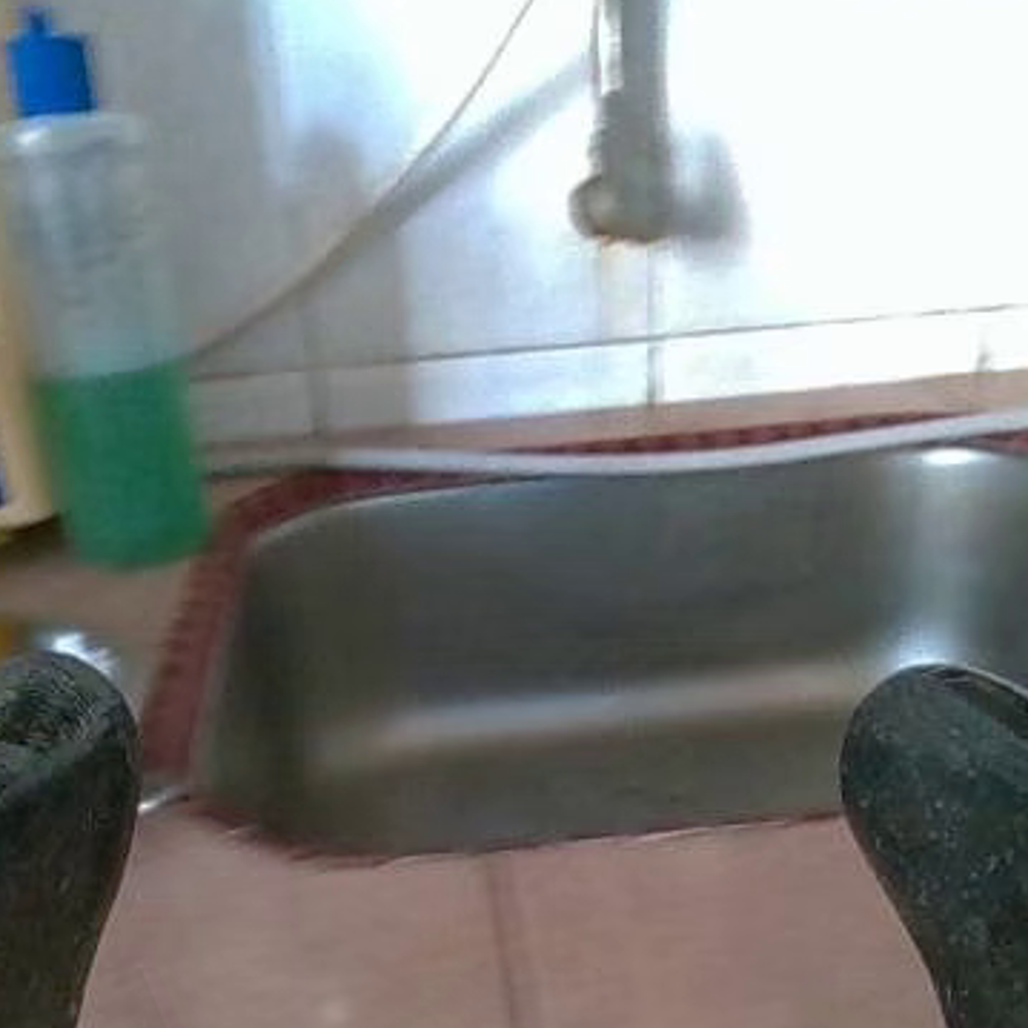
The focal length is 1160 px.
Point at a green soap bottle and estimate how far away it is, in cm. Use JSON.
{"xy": [115, 433], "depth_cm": 44.8}
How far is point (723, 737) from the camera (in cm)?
61.0
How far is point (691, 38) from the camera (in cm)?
57.7
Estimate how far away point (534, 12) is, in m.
0.565
